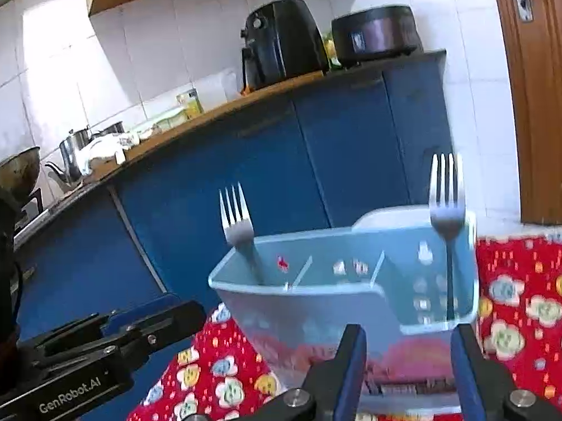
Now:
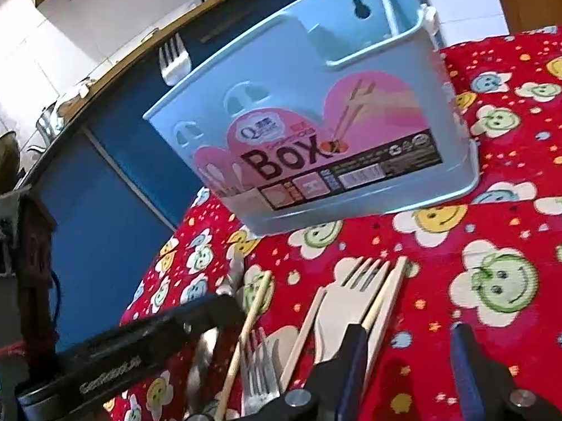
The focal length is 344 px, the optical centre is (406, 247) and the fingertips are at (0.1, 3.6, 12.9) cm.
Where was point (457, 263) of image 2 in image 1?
out of view
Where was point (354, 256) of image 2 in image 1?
out of view
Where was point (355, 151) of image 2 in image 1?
[399, 378]
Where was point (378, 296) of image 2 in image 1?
out of view
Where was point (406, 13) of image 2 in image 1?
[465, 285]
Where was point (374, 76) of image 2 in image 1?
[432, 344]
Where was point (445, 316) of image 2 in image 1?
out of view
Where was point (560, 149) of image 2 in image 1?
[551, 380]
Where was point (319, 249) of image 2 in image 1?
out of view
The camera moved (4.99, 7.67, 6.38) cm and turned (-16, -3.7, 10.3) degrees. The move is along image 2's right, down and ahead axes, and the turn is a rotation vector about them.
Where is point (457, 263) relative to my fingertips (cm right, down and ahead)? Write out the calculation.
Same point in image 1: out of view, so can't triangulate
Depth by eye ≈ 15.8 cm
Right of the camera = (x − centre x) × depth ÷ focal length = (457 − 406) × 15.8 ÷ 344 = 2.3 cm
Down from the camera = (y − centre y) × depth ÷ focal length = (263 − 247) × 15.8 ÷ 344 = 0.7 cm
From the fingertips = (right, down, depth) − fingertips = (2.3, 0.7, 15.8) − (0.1, 3.6, 12.9) = (2.2, -2.9, 2.9) cm
Is that point where the fingertips would close? no
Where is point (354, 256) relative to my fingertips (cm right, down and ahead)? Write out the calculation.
Same point in image 1: out of view, so can't triangulate
Depth by eye ≈ 18.8 cm
Right of the camera = (x − centre x) × depth ÷ focal length = (354 − 406) × 18.8 ÷ 344 = -2.8 cm
Down from the camera = (y − centre y) × depth ÷ focal length = (256 − 247) × 18.8 ÷ 344 = 0.5 cm
From the fingertips = (right, down, depth) − fingertips = (-2.8, 0.5, 18.8) − (0.1, 3.6, 12.9) = (-2.9, -3.1, 5.9) cm
Is that point where the fingertips would close? no
